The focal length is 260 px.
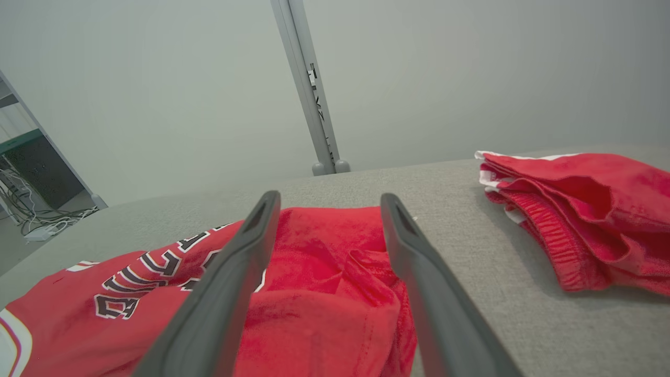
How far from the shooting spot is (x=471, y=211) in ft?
0.863

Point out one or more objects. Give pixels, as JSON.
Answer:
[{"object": "bunched red cloth", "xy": [325, 273]}]

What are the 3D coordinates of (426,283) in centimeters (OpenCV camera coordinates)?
(2.6, 2.7, 7.0)

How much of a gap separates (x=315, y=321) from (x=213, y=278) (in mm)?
114

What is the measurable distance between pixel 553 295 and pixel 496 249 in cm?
5.0

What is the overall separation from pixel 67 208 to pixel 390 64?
2.282m

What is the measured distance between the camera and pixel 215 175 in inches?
33.17

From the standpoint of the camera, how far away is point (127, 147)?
33.33 inches

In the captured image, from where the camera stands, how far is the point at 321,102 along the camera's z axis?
650mm

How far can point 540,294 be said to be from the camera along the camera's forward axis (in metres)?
0.175

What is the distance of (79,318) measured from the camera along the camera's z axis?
218 mm

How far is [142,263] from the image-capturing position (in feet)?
0.763

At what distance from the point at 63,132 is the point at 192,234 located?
0.963 metres

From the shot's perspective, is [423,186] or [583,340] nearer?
[583,340]

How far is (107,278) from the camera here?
0.236 metres

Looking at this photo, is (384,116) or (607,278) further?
(384,116)

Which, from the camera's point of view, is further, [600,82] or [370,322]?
[600,82]

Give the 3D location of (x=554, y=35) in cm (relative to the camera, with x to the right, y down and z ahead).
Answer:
(43.4, -29.6, 48.1)
